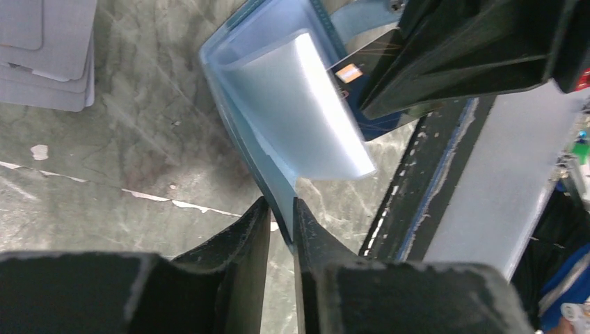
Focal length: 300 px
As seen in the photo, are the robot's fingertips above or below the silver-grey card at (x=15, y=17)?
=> below
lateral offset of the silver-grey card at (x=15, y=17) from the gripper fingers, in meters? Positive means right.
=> -0.093
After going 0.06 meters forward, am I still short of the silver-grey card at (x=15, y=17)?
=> nope
